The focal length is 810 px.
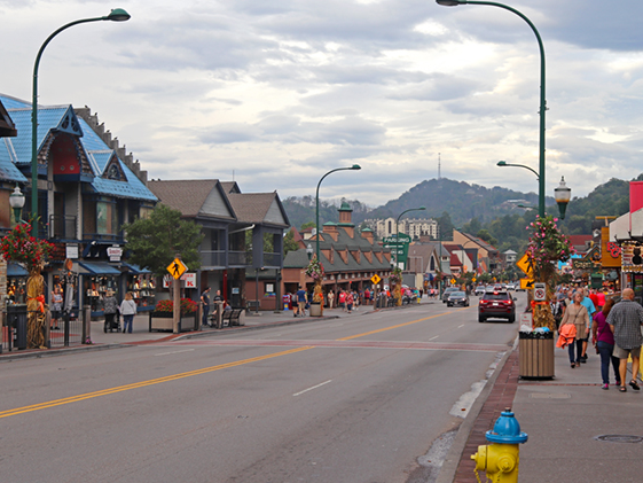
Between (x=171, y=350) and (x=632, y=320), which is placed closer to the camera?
(x=632, y=320)

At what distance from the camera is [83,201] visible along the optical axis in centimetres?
4130

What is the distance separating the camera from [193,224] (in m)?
38.8

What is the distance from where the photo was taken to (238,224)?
56954 mm

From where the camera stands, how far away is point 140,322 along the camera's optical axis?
39473 mm

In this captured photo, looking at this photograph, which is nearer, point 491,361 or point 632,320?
point 632,320

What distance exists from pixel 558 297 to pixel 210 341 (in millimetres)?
19955

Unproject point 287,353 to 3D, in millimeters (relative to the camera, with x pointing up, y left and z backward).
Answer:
(-3113, 949, -22384)

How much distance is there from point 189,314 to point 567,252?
54.2 ft

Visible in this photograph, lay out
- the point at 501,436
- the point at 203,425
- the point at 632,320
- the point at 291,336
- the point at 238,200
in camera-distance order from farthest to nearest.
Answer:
the point at 238,200
the point at 291,336
the point at 632,320
the point at 203,425
the point at 501,436

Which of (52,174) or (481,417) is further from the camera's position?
(52,174)

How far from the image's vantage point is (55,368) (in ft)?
60.9

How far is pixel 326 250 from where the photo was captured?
78.0 meters

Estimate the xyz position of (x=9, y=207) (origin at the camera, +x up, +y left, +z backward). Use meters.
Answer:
(1.50, 13.66, -36.01)

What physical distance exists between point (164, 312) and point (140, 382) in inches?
668

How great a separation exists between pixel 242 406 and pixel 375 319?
3401 cm

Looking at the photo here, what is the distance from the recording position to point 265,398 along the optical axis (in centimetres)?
1355

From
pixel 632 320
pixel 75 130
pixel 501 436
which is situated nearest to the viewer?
pixel 501 436

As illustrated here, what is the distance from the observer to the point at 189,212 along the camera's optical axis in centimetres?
4891

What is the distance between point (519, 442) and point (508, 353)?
16.7 metres

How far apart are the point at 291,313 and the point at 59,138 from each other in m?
21.4

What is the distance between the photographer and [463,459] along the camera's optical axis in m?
8.64

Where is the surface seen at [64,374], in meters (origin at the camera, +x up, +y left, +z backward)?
(-2.80, 5.40, -17.19)
